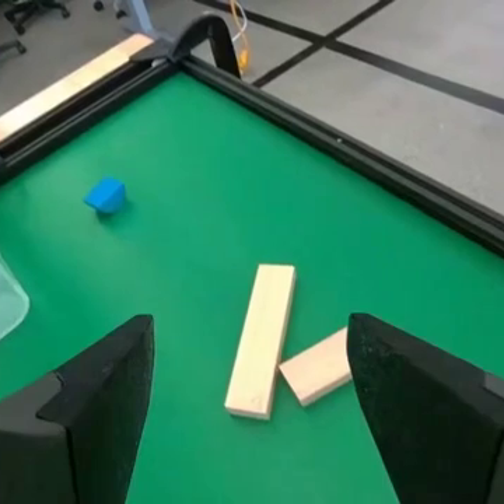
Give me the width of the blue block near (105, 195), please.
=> 1.6in
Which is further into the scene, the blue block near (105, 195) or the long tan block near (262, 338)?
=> the blue block
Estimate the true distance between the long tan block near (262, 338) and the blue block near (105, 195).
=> 9.4in
